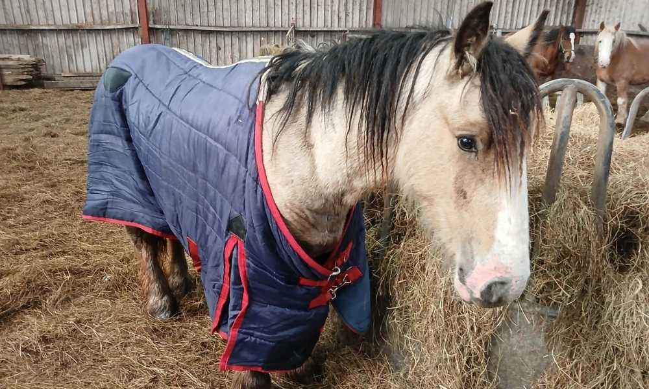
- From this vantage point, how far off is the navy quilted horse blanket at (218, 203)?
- The depth is 74.2 in.
